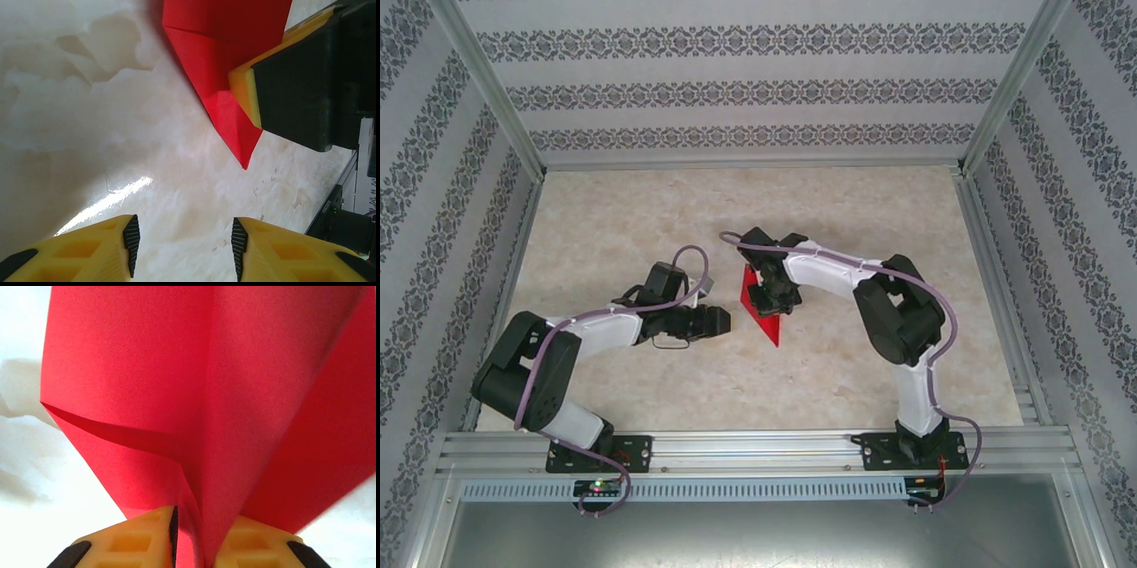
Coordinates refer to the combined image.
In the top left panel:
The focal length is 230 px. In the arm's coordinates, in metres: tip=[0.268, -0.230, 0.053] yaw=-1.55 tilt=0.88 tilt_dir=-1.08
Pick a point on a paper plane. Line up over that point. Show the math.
Paper plane: at (218, 59)
Going straight down, the gripper lands at: (130, 202)
Offset right in the picture ~ 0.050 m
Offset up in the picture ~ 0.079 m
Picture right, in the arm's axes = (cos(yaw), sin(yaw)) = (cos(-1.55), sin(-1.55)) = (0.021, -1.000)
Picture up, in the arm's axes = (-sin(yaw), cos(yaw)) = (1.000, 0.021)
Move = offset right * picture right + offset up * picture up = 0.050 * (0.021, -1.000) + 0.079 * (1.000, 0.021) = (0.080, -0.048) m
New position = tip + move = (0.268, -0.230) + (0.080, -0.048) = (0.348, -0.278) m
Distance to move = sqrt(0.080**2 + (-0.048)**2) = 0.093 m
Already lined up (within 0.02 m)? 0.093 >= 0.02, so no
